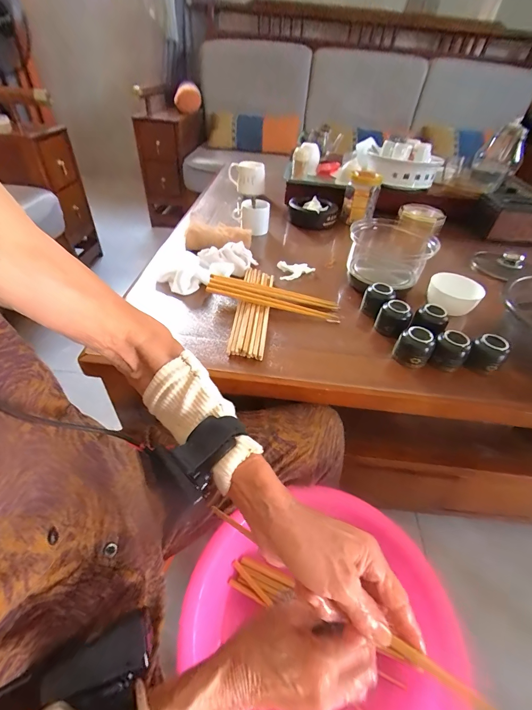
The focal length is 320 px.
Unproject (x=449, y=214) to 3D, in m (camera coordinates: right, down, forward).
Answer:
(0.595, -0.456, 1.030)

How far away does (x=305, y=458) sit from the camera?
0.435 meters

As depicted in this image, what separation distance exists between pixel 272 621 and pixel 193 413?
0.592 feet

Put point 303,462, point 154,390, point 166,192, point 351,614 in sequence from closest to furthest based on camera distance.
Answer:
point 351,614, point 154,390, point 303,462, point 166,192

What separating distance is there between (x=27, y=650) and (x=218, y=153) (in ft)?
6.941

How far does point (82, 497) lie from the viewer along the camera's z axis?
0.302 metres

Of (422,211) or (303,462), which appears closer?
(303,462)

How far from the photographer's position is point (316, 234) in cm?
89.8

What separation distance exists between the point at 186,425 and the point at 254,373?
0.613 ft

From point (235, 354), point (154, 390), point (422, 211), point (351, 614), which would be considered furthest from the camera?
point (422, 211)

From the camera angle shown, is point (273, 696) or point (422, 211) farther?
point (422, 211)

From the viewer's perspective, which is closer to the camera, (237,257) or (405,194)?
(237,257)

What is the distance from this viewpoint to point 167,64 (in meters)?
1.874

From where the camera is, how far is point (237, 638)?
25.2 centimetres

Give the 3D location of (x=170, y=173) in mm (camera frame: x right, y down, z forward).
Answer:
(-506, -963, 1687)

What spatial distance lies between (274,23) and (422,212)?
1.790 m

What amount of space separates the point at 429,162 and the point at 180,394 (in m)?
1.078

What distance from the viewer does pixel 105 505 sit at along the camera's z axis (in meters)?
0.308

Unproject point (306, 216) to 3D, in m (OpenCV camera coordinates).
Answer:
(0.110, -0.380, 0.873)

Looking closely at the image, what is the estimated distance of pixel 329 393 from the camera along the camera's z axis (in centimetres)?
45.8

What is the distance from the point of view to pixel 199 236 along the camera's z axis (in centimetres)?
71.0

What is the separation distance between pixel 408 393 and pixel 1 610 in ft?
1.536

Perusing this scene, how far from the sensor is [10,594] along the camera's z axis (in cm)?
21.0
